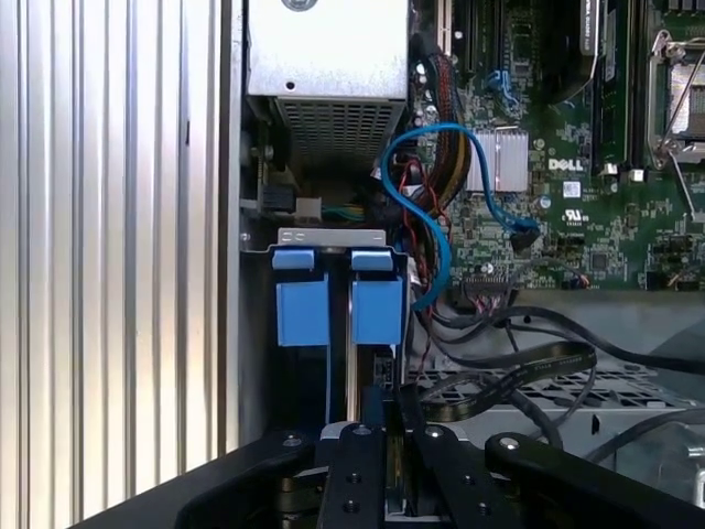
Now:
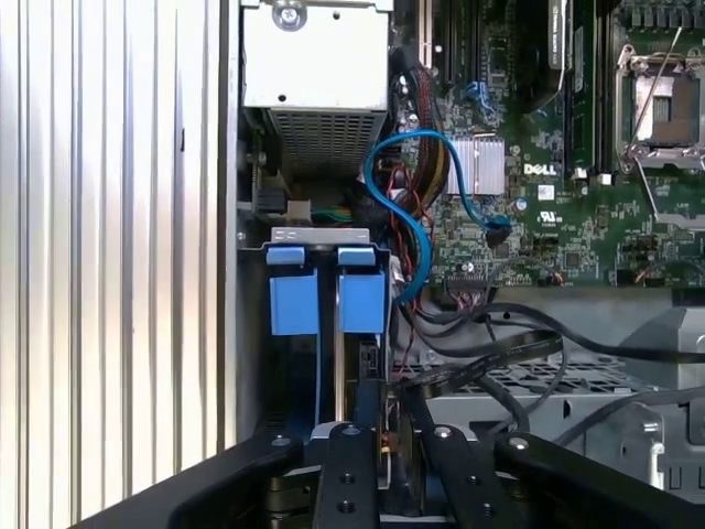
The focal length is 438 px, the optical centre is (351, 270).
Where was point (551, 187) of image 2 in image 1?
[577, 184]
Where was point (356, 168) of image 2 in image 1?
[370, 162]
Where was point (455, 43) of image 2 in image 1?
[476, 29]
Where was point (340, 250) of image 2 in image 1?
[354, 254]
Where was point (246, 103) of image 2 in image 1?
[250, 90]
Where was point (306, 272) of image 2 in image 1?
[316, 277]
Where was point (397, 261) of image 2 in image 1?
[412, 263]
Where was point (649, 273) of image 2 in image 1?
[682, 277]
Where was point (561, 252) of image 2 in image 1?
[587, 253]
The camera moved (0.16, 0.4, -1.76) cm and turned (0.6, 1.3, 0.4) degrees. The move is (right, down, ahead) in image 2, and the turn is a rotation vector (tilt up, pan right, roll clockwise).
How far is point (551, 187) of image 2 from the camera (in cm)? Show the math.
In image 1: (577, 184)
Lens distortion: small
Without the rotation = (577, 184) rotated by (-0.6, -1.3, -0.4) degrees = (564, 188)
Parallax in x = 564 - 551 = 13 px
Pixels from centre = 564 - 351 = 213 px
Depth = (focal length × move right - pixels from centre × move ahead) / parallax = (438 × 0.16 - 213 × (-1.76)) / 13 = (70.08 - (-374.88)) / 13 = 444.96 / 13 = 34.2 cm
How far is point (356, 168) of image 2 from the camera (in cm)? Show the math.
In image 1: (370, 162)
Lens distortion: small
Without the rotation = (370, 162) rotated by (-0.6, -1.3, -0.4) degrees = (359, 167)
Parallax in x = 359 - 356 = 3 px, too small to triangulate
Depth ≈ 29.3 cm
